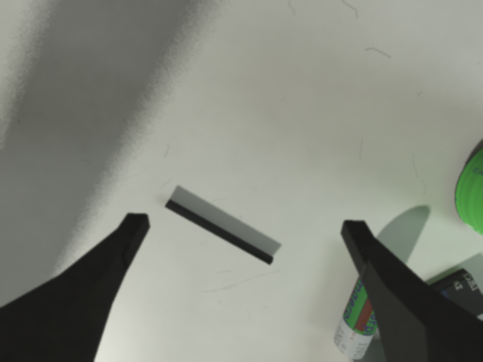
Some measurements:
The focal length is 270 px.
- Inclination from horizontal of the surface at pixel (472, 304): 0 deg
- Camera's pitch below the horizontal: 71 deg
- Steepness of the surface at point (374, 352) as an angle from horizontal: 90 deg
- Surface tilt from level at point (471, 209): 90 deg
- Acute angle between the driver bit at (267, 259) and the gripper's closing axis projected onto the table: 31 deg
